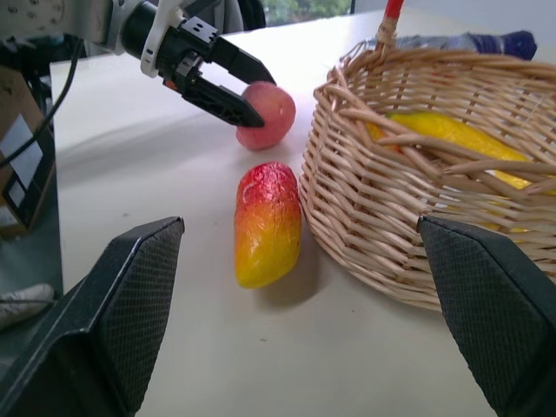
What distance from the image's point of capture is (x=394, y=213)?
0.595 feet

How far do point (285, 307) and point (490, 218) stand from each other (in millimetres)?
122

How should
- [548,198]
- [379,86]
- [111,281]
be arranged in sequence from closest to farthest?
[111,281] < [548,198] < [379,86]

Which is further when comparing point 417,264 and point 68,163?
point 68,163

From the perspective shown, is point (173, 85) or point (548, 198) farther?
point (173, 85)

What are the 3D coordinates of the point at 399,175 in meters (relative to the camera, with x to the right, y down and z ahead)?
(0.061, -0.016, 0.167)

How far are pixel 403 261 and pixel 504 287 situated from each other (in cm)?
12.8

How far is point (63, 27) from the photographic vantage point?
0.29 m

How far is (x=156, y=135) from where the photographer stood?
15.11 inches

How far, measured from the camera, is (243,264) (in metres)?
0.21

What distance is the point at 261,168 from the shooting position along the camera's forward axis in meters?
0.26

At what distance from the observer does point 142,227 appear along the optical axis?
0.285 feet

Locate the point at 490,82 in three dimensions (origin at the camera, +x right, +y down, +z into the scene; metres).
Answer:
(0.175, -0.102, 0.273)

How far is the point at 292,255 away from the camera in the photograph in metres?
0.22

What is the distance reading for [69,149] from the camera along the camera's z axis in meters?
0.37

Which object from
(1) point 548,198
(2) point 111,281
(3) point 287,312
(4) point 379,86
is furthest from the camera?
(4) point 379,86

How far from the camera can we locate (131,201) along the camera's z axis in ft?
0.99

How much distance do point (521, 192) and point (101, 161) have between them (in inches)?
13.91

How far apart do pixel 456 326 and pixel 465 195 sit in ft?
0.30

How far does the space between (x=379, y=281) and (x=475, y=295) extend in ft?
0.46

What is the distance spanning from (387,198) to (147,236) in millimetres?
134

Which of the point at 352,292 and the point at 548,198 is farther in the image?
the point at 352,292

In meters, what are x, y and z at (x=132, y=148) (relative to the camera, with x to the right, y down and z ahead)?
(-0.151, -0.064, 0.367)
